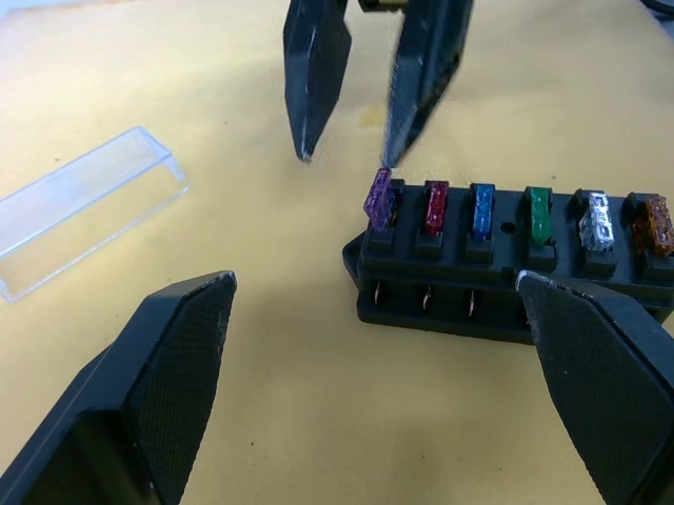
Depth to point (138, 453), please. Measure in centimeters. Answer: 6.0 centimeters
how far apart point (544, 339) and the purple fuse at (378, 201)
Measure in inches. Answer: 2.6 inches
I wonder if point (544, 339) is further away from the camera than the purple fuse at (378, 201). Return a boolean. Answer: false
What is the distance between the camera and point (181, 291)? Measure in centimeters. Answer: 8.1 centimeters
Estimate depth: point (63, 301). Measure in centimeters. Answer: 17.1 centimeters
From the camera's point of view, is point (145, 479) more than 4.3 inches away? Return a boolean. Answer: false
